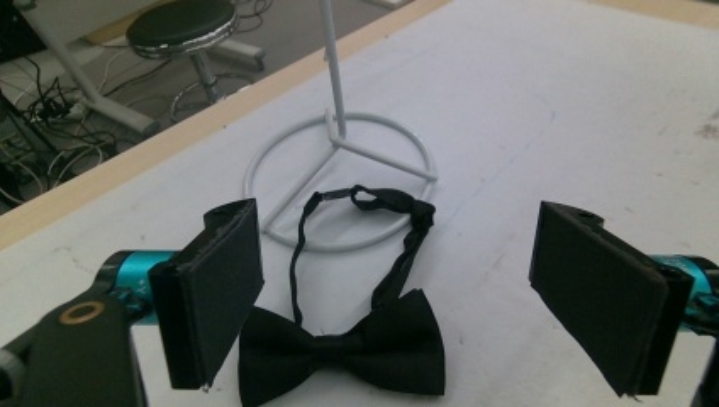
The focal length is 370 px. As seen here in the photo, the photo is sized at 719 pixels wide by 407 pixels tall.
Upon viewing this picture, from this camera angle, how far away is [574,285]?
0.081m

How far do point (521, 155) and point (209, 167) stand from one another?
9.33 inches

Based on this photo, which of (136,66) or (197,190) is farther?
(136,66)

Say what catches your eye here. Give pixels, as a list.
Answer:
- white wire stand (338, 141)
- black bow tie (343, 348)

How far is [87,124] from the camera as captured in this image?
152.3cm

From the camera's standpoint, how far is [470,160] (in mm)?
268

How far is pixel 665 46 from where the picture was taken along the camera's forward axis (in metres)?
0.340

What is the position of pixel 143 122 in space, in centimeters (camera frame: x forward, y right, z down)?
(138.8, -82.2, -30.6)

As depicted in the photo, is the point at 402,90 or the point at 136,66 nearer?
the point at 402,90

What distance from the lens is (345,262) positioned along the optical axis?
8.73 inches

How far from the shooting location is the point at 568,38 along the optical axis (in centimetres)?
36.7

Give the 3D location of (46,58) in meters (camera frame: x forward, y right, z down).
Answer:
(1.944, -1.666, -0.772)

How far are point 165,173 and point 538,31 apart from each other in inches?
15.15

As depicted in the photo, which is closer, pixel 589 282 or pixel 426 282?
pixel 589 282

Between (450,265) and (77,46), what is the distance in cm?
254.9

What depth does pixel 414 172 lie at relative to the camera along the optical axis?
0.847 feet

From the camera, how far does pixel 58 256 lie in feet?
0.803

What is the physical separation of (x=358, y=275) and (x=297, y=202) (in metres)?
0.074
